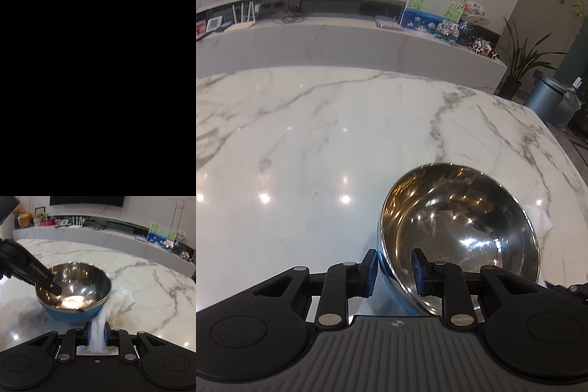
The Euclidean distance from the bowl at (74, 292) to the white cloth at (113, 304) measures eighty-nine millimetres.
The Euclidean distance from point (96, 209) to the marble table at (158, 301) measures one thousand six hundred forty-two millimetres.
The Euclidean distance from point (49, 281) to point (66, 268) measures seventy-seven millimetres.
